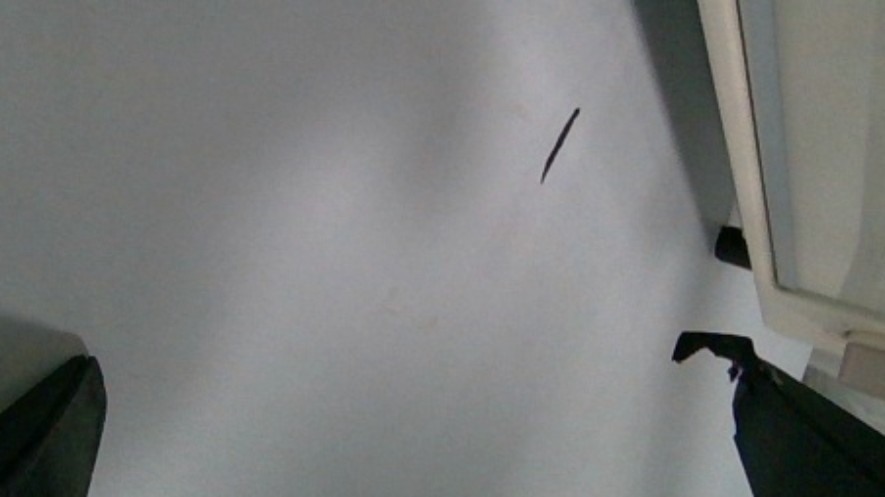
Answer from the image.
Is the gripper's aim off the oven near (840,12) by no more than 47 millimetres?
no

How far ahead of your fingertips is the oven near (840,12), counting only the way the gripper faces (mm)? Just the number.
73

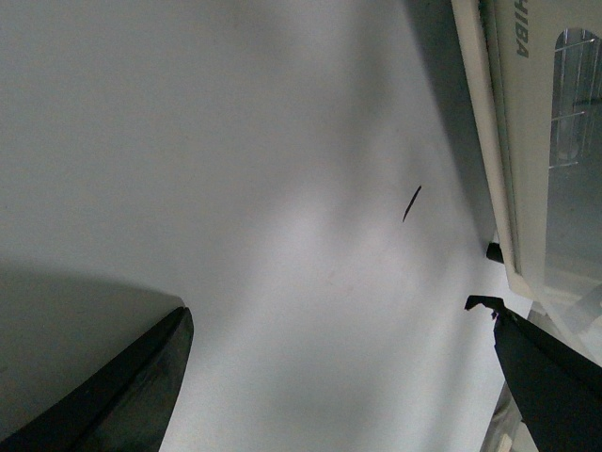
How far ahead of your fingertips is the oven near (542,122), counting only the way the gripper faces (mm)? Just the number.
73

